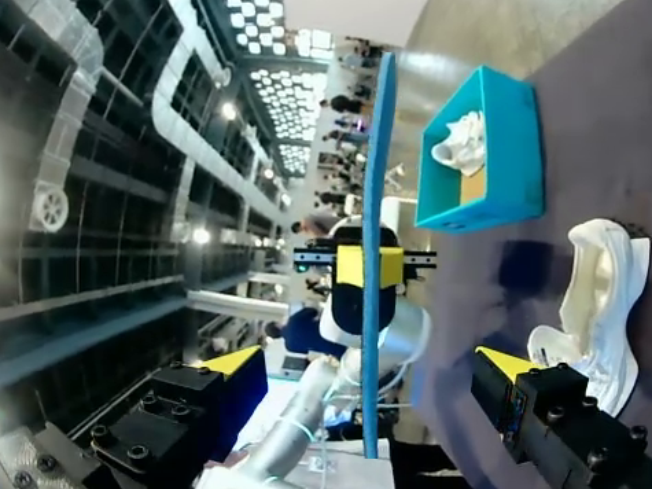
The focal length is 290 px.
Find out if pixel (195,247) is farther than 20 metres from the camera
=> No.
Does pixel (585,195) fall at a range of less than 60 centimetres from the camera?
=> Yes.
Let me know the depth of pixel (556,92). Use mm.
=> 364 millimetres.
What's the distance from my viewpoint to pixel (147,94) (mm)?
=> 4228 millimetres.
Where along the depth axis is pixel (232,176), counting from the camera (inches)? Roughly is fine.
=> 297 inches.
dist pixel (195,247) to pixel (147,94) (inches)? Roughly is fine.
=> 156 inches.
